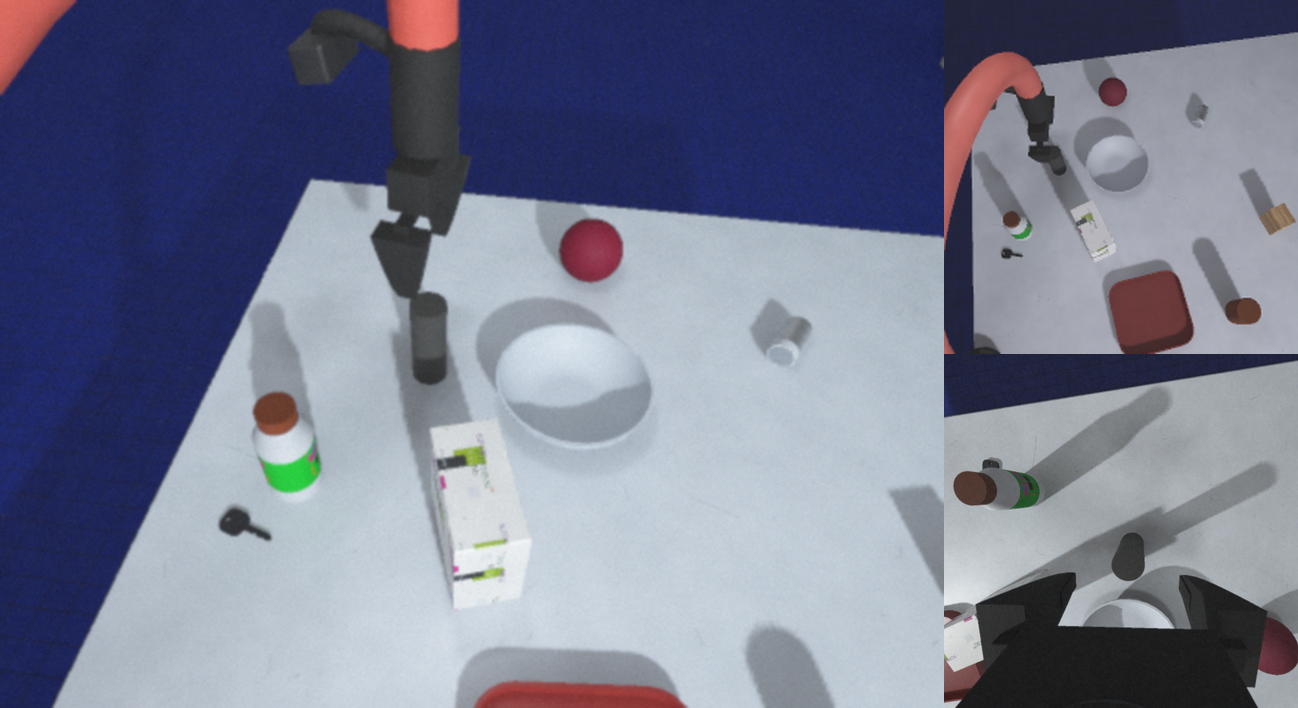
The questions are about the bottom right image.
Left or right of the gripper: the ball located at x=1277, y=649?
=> right
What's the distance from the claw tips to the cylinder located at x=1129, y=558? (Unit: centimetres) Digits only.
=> 4.2
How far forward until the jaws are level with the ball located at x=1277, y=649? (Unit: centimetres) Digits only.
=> 6.0
